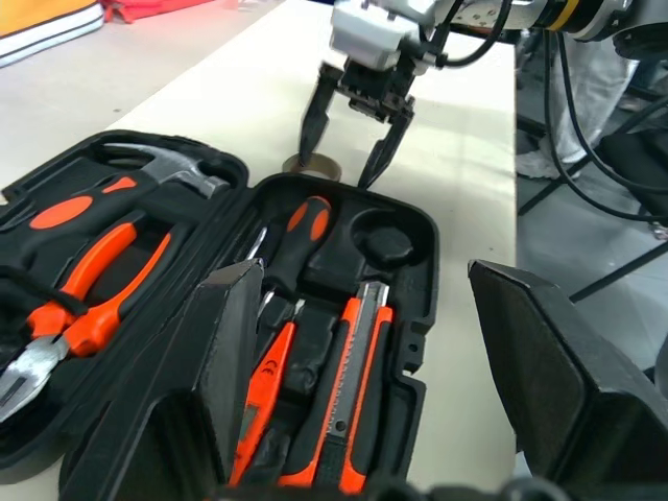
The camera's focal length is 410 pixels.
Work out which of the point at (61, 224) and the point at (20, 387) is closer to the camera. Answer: point at (20, 387)
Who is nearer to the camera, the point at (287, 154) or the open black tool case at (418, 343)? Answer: open black tool case at (418, 343)
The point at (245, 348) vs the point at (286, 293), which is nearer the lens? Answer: point at (245, 348)
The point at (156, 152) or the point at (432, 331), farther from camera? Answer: point at (156, 152)
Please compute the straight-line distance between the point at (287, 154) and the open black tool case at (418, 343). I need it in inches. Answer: 8.5
